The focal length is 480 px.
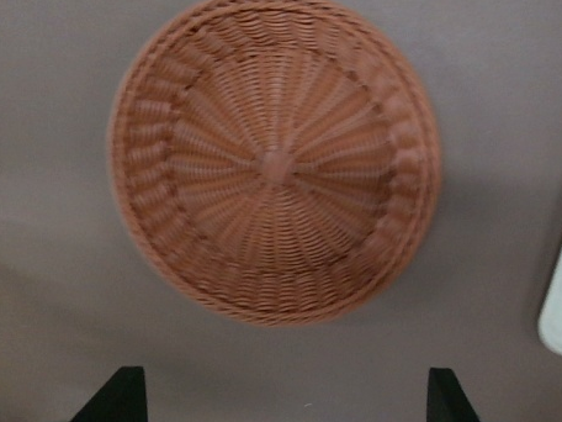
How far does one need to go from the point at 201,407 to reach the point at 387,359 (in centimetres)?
23.0

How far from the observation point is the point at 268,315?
1.474 feet

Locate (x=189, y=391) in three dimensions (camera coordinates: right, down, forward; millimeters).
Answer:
(-106, 211, 565)

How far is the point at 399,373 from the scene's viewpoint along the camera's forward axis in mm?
497

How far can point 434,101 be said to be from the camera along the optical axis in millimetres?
423

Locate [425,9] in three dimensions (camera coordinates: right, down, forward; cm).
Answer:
(12.6, -17.5, 40.6)

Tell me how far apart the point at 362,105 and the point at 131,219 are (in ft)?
0.778

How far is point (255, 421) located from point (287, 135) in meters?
0.334

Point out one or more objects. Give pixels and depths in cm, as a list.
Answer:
- reddish-brown wicker basket (275, 154): 45.7 cm

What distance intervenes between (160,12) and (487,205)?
0.356 metres

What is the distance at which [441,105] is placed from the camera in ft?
1.383

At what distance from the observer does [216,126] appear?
466 millimetres

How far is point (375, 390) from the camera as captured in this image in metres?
0.509

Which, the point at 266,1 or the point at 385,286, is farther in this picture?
the point at 385,286

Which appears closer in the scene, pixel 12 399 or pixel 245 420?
pixel 245 420

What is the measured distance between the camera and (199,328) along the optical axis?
1.773ft

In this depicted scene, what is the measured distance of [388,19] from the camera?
41.5cm

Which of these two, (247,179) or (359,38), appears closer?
(359,38)
